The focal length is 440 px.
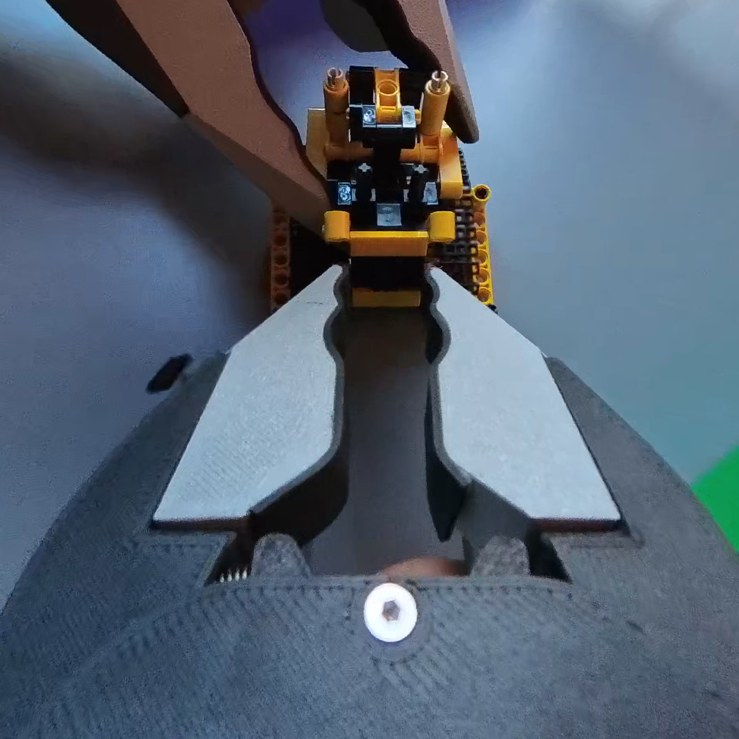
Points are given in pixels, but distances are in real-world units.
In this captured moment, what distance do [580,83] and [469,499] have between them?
0.796 feet

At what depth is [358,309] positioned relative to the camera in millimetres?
176

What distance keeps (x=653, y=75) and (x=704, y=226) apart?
0.320ft

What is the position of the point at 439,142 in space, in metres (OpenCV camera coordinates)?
(0.025, -0.080, 0.142)

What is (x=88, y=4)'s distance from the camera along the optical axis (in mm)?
98

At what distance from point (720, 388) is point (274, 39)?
0.875 feet

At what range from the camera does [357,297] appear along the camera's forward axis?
153mm

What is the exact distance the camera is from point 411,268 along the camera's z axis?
0.143 m

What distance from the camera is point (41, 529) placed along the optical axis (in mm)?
155

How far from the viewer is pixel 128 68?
0.346 feet

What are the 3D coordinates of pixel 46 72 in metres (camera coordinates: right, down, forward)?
(-0.157, -0.147, 0.203)

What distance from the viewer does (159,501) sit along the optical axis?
7.0cm

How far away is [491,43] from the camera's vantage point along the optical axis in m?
0.215

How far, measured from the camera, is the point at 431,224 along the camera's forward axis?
130 millimetres

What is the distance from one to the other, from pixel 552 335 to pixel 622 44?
18.8 centimetres

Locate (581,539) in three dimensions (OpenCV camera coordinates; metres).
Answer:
(0.030, 0.023, 0.064)
